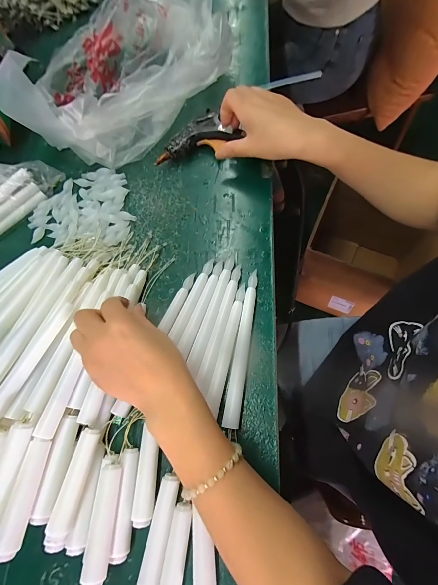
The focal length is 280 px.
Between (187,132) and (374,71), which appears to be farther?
(374,71)

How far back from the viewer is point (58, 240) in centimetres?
39.4

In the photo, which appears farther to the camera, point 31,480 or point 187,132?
point 187,132

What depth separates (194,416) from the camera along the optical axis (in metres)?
0.22

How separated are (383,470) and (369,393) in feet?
0.43

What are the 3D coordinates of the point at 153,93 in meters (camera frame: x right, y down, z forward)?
(-0.078, -0.245, 0.374)

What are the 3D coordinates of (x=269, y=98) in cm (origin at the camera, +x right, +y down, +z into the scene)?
(6.0, -21.9, 32.8)

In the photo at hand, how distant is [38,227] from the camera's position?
409mm

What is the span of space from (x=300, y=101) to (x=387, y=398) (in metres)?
0.94

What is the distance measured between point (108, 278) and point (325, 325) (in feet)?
1.25

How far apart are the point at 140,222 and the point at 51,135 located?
0.513 feet

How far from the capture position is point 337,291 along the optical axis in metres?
0.86

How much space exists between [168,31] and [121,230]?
34.3 centimetres

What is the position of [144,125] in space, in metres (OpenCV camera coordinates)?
(-0.099, -0.227, 0.410)

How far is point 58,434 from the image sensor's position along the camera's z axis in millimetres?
273

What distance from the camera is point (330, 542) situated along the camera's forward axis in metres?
0.72

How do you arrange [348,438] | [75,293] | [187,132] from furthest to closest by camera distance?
[187,132] → [348,438] → [75,293]

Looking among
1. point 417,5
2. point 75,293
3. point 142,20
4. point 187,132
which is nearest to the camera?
point 75,293

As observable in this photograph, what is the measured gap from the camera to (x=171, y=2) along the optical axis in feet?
1.53

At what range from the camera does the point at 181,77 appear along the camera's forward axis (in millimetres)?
386

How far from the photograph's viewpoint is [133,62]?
469 mm

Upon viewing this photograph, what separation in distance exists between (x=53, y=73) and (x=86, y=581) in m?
0.59

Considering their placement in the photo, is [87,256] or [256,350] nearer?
[256,350]
